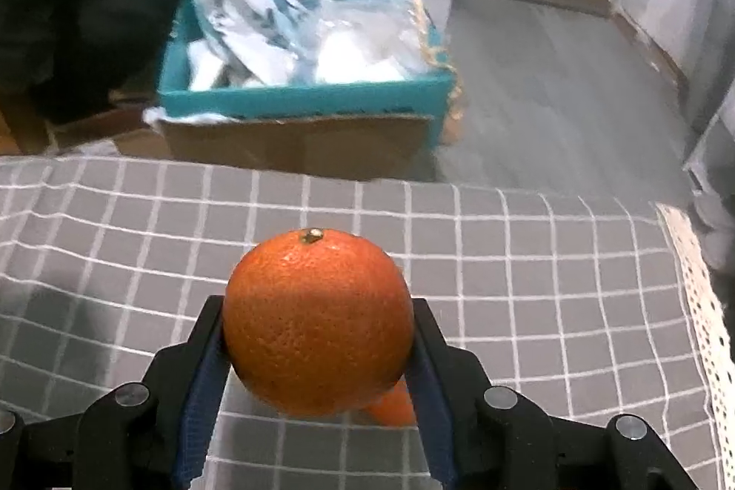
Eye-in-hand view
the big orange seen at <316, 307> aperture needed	4.1 centimeters
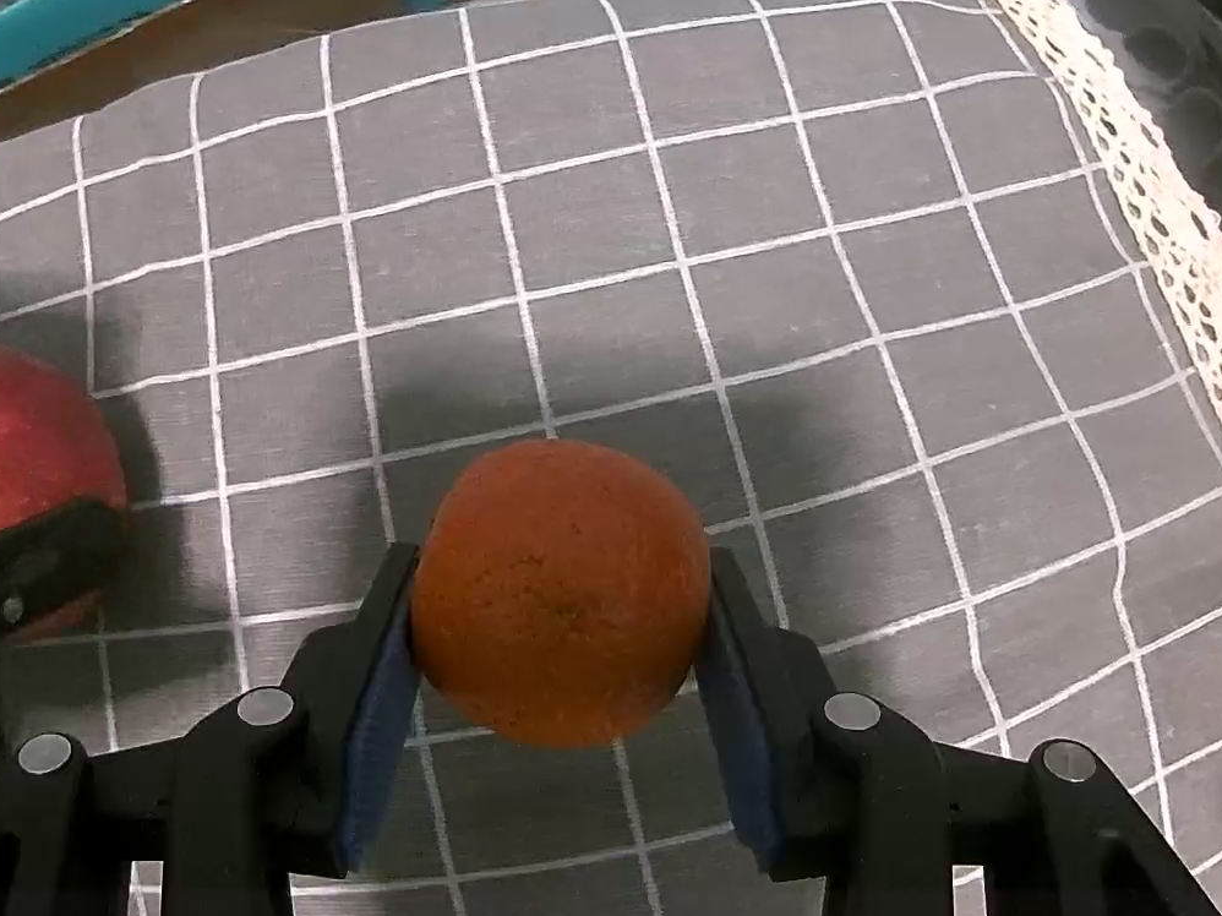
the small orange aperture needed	3.8 centimeters
